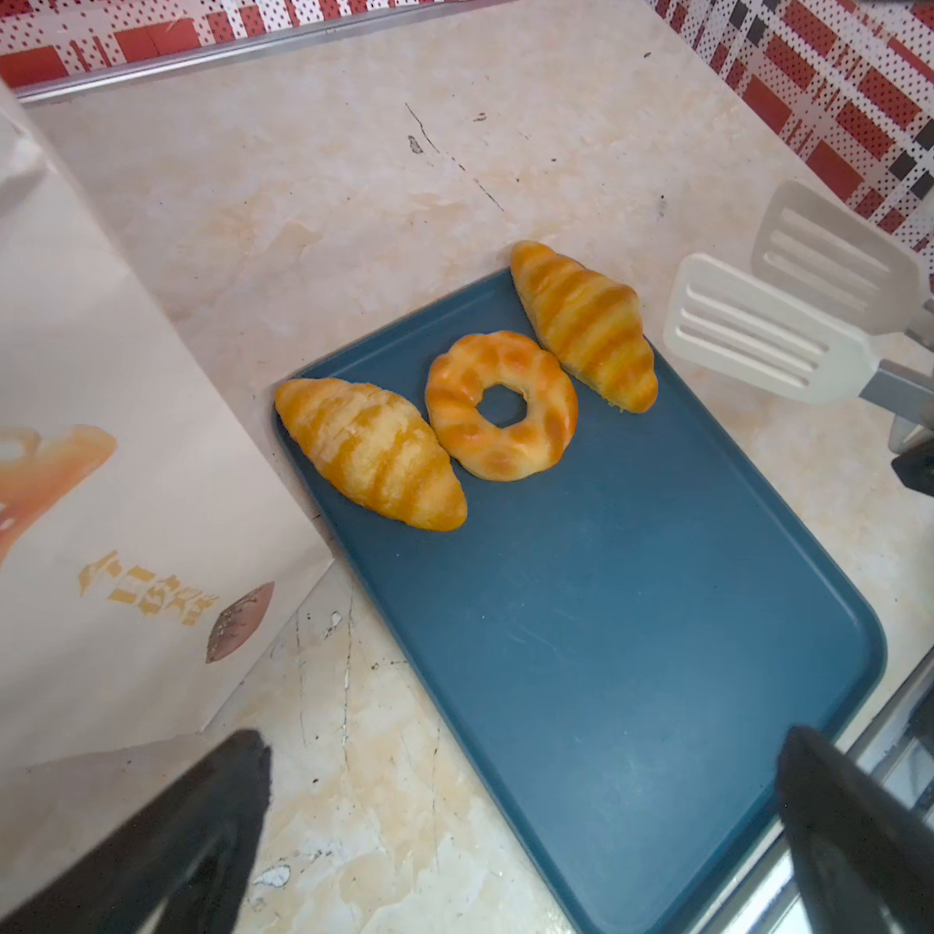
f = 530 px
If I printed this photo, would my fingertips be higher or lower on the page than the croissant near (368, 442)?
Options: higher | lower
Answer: lower
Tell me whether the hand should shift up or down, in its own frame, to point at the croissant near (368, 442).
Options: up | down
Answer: down
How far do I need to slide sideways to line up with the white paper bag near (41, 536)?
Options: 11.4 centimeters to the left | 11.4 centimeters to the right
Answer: 11.4 centimeters to the left
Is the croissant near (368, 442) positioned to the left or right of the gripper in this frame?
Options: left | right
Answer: left
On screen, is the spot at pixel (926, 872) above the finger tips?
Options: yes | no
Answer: no
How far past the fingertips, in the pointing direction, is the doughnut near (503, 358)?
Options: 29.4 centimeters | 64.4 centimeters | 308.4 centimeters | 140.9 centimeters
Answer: 29.4 centimeters
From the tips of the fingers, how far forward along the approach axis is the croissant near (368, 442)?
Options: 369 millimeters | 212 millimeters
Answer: 212 millimeters
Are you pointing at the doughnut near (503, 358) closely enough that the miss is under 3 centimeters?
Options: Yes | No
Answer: Yes
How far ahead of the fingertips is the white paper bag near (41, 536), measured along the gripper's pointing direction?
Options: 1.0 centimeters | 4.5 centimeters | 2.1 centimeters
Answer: 4.5 centimeters
